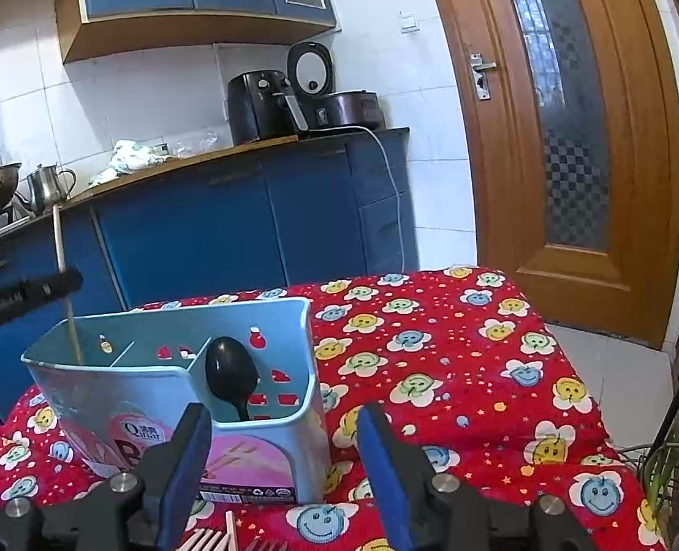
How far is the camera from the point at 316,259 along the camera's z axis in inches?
46.28

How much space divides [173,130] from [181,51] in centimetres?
34.9

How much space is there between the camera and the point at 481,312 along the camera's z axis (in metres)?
0.36

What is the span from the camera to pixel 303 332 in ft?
0.61

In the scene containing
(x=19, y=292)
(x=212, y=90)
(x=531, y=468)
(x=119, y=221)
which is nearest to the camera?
(x=19, y=292)

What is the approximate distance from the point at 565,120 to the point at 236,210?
113.5cm

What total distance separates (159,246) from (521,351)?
74.5cm

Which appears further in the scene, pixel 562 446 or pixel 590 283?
pixel 590 283

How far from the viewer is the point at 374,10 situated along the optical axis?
1308mm

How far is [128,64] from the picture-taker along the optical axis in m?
1.05

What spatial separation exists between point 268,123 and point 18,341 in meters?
1.00

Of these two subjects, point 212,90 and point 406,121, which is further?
point 406,121

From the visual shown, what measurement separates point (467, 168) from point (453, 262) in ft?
1.36

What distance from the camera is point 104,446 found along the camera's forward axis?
0.18m

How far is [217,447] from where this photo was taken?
0.562 ft

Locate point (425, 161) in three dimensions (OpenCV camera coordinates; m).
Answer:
(0.366, -0.473, 1.493)

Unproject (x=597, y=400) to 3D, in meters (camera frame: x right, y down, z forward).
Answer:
(0.824, 0.350, 0.922)

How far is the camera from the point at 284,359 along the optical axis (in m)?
0.22

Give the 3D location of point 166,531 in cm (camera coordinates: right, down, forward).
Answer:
(-3.2, 5.0, 5.5)

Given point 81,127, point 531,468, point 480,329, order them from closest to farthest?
point 531,468 → point 480,329 → point 81,127

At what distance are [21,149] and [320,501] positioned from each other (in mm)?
1280

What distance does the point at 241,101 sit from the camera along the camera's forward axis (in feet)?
3.93

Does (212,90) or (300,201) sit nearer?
(300,201)
